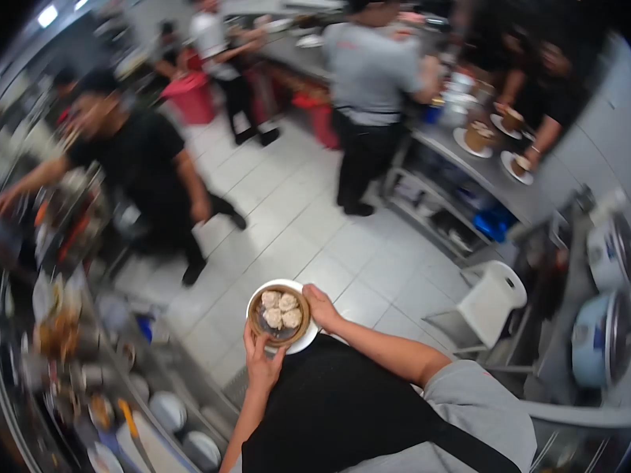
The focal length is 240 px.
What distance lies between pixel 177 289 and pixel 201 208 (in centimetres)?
78.8

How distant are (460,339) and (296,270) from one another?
118.5cm

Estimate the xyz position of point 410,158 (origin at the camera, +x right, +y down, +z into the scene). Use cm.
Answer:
(55.4, -46.7, 129.7)

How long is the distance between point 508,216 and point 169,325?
6.620 feet

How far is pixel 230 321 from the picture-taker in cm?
138.5

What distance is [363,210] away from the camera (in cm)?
158.6

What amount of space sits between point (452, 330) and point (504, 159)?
1.062 metres

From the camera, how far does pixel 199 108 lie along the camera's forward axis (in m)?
1.744

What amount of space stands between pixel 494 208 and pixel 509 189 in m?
0.164

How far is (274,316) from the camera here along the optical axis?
0.528 metres

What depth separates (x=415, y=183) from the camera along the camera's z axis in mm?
1353

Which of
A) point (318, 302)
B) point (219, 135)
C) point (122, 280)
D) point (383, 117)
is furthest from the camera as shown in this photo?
point (219, 135)

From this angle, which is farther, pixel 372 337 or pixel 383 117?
pixel 383 117

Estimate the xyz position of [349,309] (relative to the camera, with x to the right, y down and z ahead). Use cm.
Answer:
(22.5, 47.4, 151.8)

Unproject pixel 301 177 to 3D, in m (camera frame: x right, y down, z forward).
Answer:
(-0.109, -0.454, 1.813)

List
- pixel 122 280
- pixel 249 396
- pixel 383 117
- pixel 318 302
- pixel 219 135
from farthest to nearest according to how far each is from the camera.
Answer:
1. pixel 219 135
2. pixel 122 280
3. pixel 383 117
4. pixel 318 302
5. pixel 249 396

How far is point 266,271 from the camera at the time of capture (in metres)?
1.597

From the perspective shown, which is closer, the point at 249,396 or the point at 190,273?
the point at 249,396

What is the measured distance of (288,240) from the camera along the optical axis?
1642 mm

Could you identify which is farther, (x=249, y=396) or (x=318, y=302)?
(x=318, y=302)

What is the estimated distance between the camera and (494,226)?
3.225 ft

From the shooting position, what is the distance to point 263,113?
1.787 meters

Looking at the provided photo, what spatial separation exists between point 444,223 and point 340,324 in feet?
3.966
